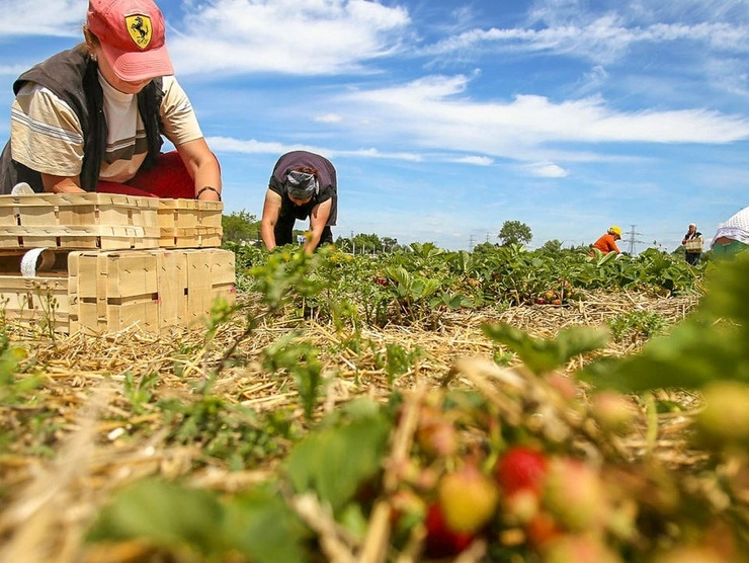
- the unripe white strawberry @ 467,498 ↔ the spot at pixel 550,421 distance: 6.0 cm
- real distance the spot at pixel 717,404 to the red strawberry @ 521,470: 10.3 cm
- nearer to lens (the spot at pixel 230,414 / the spot at pixel 536,465): The spot at pixel 536,465
- the spot at pixel 536,465 to the spot at pixel 230,414 straight line: 19.2 cm
- the spot at pixel 717,404 camera distance: 42.4 cm
- camera range to the red strawberry @ 521,470: 42.7 cm
